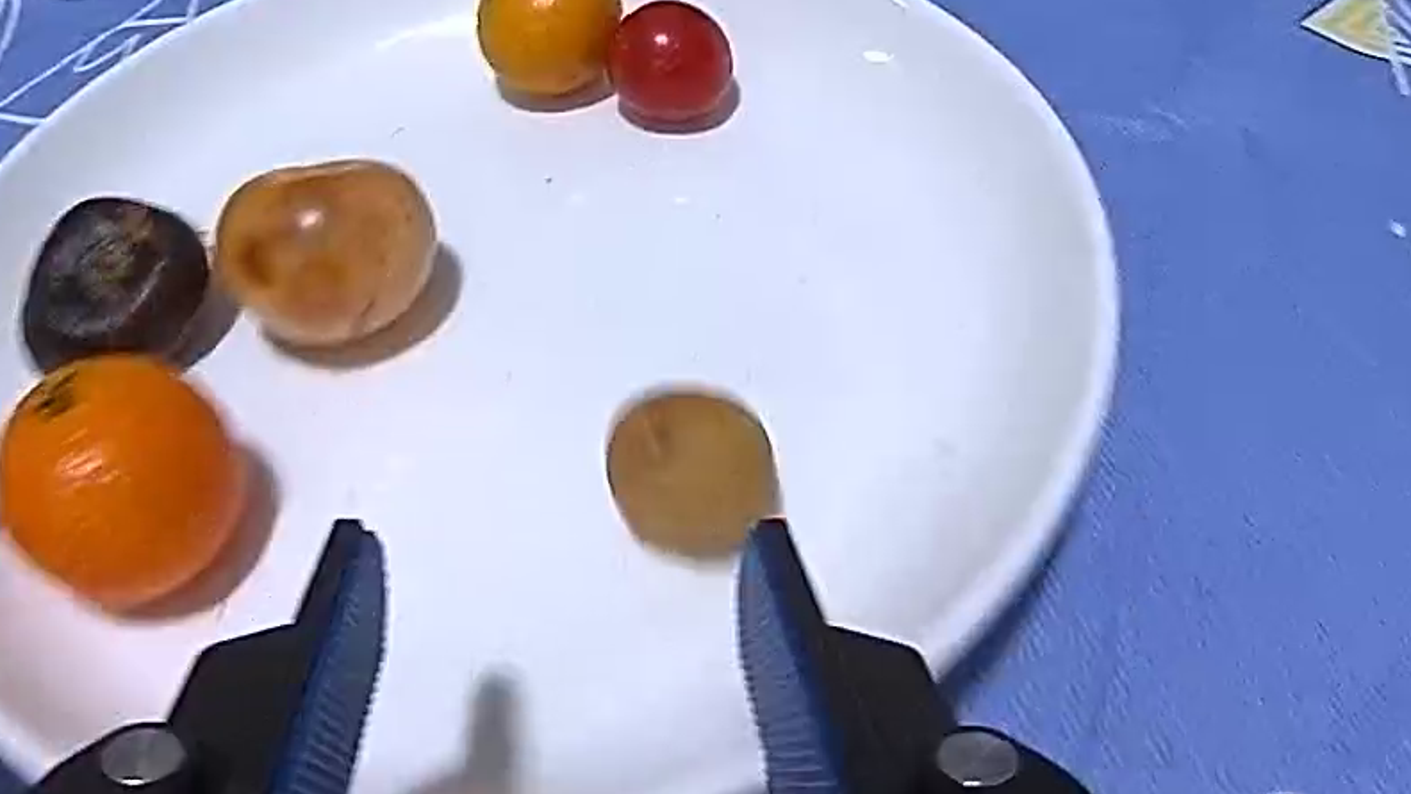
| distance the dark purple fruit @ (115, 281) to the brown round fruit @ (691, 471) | 132 millimeters |
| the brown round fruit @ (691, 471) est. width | 27 millimeters |
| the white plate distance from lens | 237 millimeters |
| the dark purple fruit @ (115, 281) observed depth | 224 millimeters |
